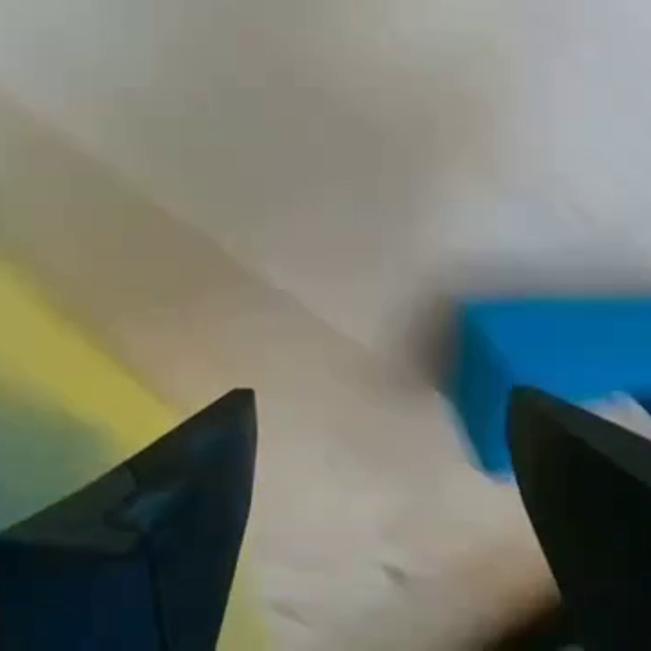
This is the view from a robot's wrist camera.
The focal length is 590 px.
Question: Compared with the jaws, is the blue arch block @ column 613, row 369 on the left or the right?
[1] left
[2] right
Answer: [2]

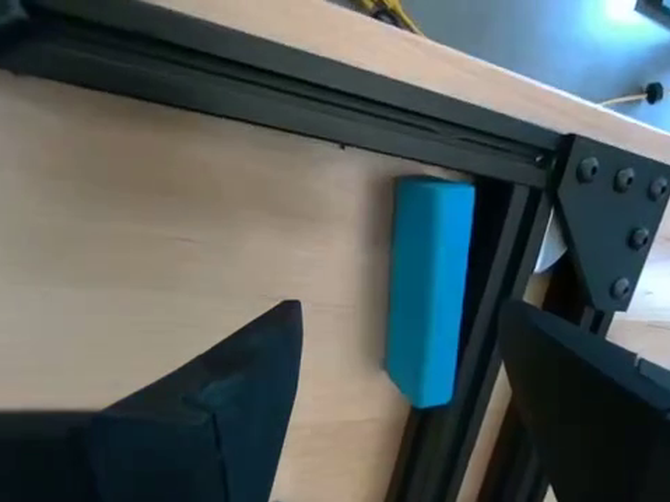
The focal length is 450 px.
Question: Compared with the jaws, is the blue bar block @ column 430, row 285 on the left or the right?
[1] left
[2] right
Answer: [2]

